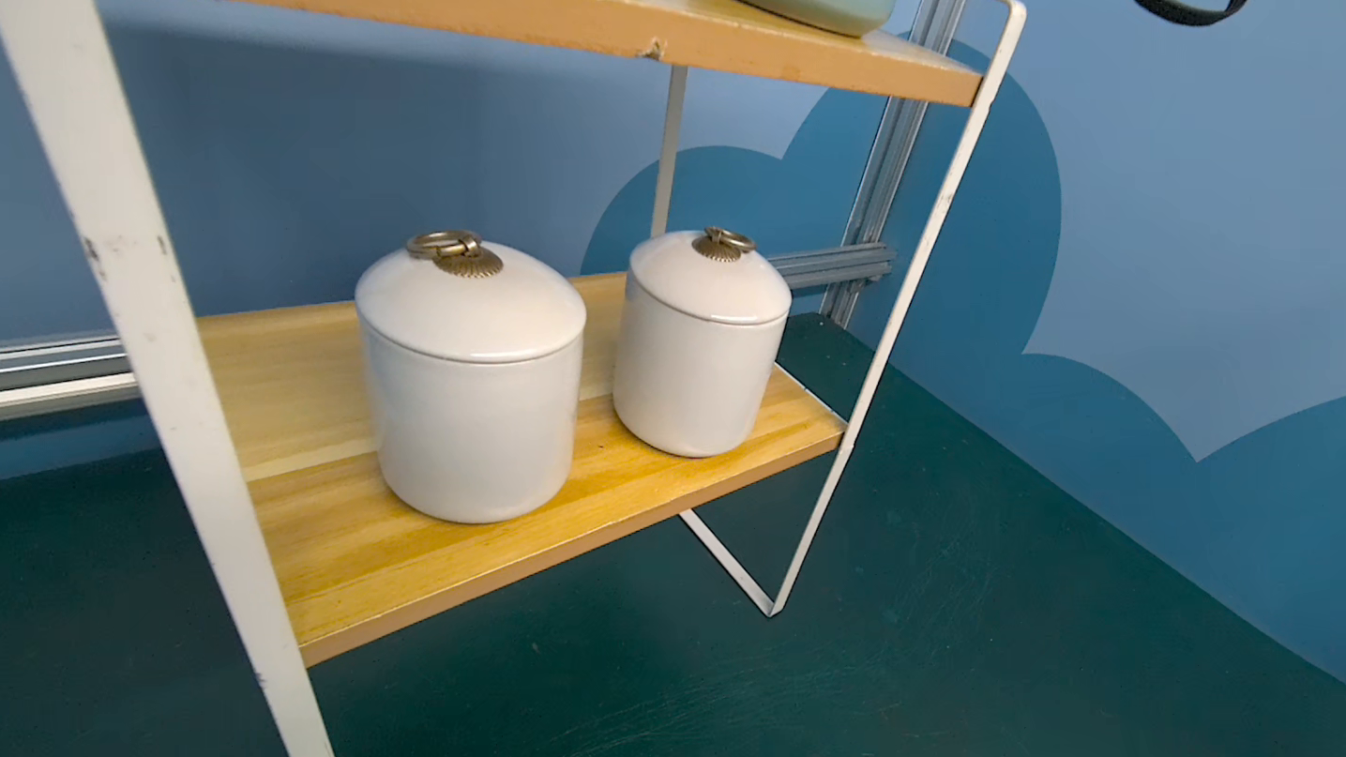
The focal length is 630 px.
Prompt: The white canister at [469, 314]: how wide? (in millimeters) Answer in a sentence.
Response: To fit around the white canister at [469, 314], the fingers should spread 70 millimeters.

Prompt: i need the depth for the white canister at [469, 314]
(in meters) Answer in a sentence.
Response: The depth of the white canister at [469, 314] is 0.199 meters.

